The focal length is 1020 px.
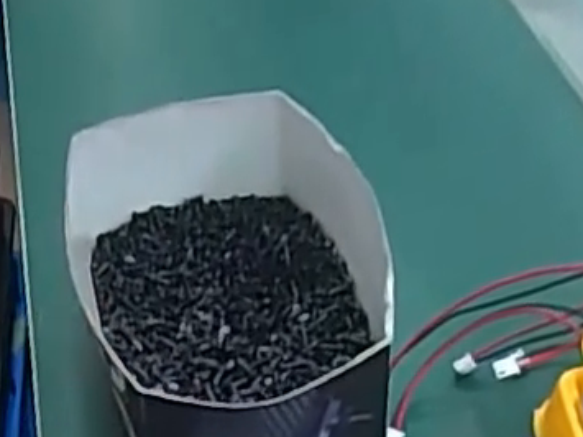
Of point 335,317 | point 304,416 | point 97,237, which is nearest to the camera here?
point 304,416

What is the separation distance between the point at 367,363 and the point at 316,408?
22 mm

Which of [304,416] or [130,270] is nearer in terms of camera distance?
[304,416]

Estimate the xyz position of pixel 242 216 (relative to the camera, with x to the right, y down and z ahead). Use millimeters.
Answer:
(-22, -1, 445)

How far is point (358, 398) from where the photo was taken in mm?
349

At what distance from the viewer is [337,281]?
1.348 feet

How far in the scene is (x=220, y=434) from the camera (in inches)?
13.00

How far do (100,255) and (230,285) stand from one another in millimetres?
60

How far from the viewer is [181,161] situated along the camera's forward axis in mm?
439

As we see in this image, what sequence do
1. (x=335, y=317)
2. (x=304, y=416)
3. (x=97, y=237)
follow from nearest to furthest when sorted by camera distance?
(x=304, y=416) → (x=335, y=317) → (x=97, y=237)

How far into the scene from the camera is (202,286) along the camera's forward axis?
42.1cm

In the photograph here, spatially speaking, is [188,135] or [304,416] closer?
[304,416]

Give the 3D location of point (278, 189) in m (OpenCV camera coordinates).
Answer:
(-0.006, -0.012, 0.455)

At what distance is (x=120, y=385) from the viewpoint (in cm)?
33.9

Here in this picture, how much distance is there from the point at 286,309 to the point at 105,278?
7.8 cm

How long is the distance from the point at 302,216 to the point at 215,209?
0.041 metres

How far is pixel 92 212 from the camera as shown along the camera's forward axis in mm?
446

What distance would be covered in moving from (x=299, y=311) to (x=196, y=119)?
91 millimetres

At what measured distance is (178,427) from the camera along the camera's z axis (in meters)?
0.330

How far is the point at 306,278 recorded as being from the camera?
0.412 m

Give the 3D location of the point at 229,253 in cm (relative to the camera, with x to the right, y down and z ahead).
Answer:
(-2.7, 1.5, 43.0)

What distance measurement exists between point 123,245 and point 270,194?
0.070m
